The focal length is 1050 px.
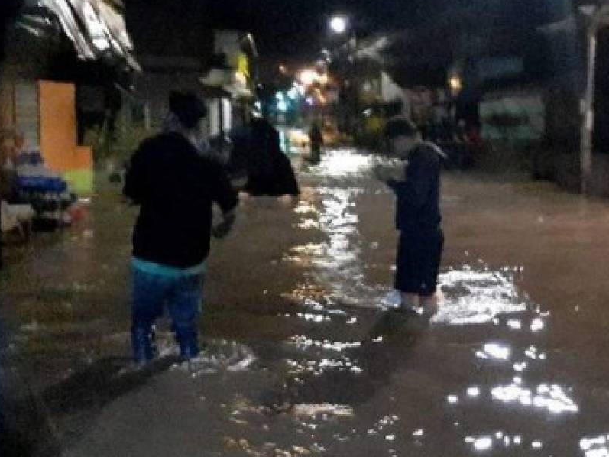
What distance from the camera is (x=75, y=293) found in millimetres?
9373

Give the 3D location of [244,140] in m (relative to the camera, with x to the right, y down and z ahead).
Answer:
(-0.88, -1.28, 15.51)

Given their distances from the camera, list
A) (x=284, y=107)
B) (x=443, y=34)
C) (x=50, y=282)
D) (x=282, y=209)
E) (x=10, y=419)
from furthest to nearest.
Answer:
(x=284, y=107) > (x=443, y=34) > (x=282, y=209) > (x=50, y=282) > (x=10, y=419)

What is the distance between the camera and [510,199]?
64.9ft

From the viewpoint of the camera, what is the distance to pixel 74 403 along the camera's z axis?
240 inches

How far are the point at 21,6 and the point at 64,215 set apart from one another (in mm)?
12227

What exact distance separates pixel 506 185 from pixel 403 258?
15.8 meters

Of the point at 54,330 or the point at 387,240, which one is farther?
the point at 387,240

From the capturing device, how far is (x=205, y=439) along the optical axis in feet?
17.8

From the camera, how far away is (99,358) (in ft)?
23.3

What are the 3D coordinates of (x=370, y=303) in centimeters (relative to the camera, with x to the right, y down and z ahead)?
(58, 65, 918)

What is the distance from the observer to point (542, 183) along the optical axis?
2427 cm

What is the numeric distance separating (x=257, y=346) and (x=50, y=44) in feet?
8.26

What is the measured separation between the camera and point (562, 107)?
2586cm

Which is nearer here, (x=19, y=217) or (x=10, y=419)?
(x=10, y=419)

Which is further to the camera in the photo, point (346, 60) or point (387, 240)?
point (346, 60)

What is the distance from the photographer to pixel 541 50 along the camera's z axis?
29879 millimetres

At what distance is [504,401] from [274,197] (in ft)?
43.2

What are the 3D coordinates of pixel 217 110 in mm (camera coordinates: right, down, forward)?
(-3084, -4191, 37861)

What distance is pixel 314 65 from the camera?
245ft

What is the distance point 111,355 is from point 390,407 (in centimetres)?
215

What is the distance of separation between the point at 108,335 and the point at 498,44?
27.2m

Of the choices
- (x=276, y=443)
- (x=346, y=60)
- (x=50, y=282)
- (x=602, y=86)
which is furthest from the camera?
(x=346, y=60)
